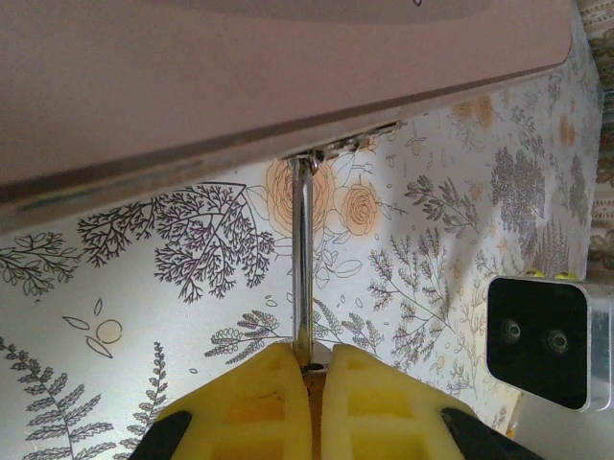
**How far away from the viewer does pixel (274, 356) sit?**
8.4 centimeters

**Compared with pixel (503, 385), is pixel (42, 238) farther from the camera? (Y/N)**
N

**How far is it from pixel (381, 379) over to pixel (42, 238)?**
9.5 centimeters

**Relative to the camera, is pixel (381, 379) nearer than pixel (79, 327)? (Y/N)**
Y

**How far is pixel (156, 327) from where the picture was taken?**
12.3 centimeters

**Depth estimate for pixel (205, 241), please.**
13.4 centimeters

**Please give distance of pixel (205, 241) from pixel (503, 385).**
33.9 centimeters

